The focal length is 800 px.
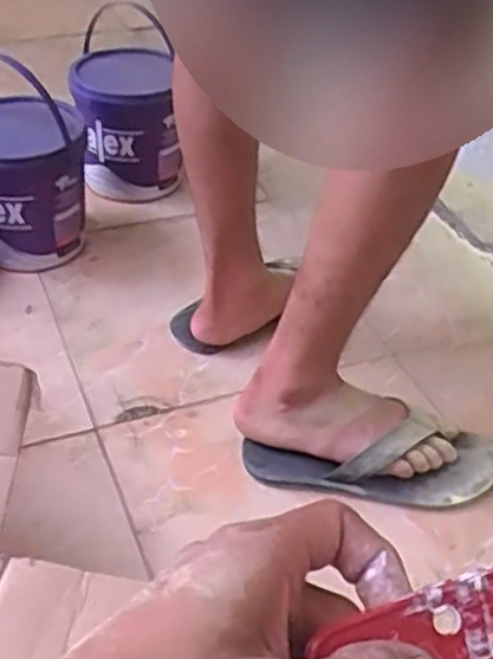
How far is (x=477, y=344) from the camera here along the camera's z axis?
43.35 inches

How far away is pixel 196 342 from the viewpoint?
1.031 meters

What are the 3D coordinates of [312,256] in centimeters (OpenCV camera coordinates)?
(6.6, -7.3, 80.6)

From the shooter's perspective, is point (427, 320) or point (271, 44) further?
point (427, 320)

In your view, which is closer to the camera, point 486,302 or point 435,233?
point 486,302

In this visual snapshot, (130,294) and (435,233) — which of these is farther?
(435,233)

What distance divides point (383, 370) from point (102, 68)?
25.49 inches

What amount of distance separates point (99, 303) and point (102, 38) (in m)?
0.910

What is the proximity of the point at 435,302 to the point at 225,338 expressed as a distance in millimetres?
336

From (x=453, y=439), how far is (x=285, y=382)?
0.218 m

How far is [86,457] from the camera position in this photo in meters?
0.913

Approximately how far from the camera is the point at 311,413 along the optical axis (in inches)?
34.88

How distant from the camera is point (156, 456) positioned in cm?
91.7

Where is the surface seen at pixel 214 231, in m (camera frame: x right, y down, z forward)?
(-0.038, -0.116, 0.953)

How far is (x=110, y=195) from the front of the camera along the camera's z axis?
1316mm

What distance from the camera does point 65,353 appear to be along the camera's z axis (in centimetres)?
104.0

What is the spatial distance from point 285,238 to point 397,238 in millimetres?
617

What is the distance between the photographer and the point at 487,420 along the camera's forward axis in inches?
38.49

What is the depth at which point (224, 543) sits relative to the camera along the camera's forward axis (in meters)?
0.249

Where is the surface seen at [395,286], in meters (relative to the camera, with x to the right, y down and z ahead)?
(0.221, -0.063, 1.201)

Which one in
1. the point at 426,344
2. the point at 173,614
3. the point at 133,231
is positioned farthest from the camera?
the point at 133,231

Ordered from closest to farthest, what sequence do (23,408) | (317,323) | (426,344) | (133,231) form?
(23,408) < (317,323) < (426,344) < (133,231)

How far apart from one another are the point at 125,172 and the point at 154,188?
5.3cm
